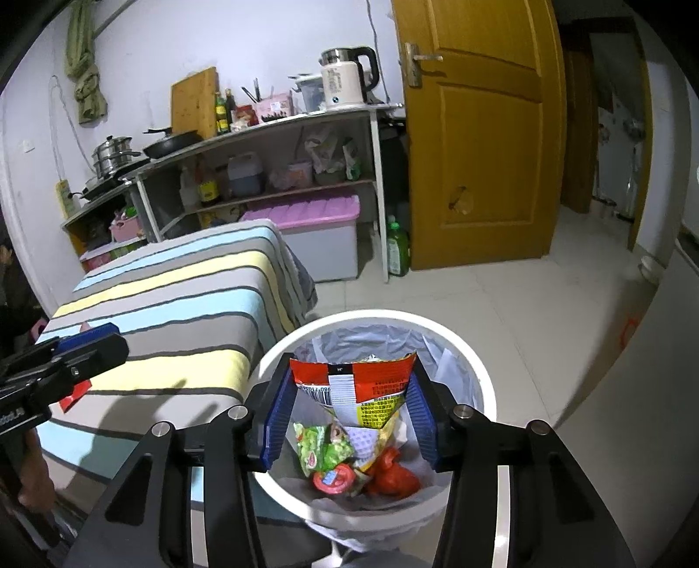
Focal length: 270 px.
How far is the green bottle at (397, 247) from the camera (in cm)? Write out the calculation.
Real size ~ 23.7 cm
Edges: (397, 222), (399, 276)
Size in the image = sqrt((399 - 397)**2 + (276 - 222)**2) = 54 px
Depth = focal length * real size / size in the image = 270 * 23.7 / 54 = 118.5 cm
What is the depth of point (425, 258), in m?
1.167
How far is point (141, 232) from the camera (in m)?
0.938
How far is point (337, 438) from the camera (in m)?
0.289
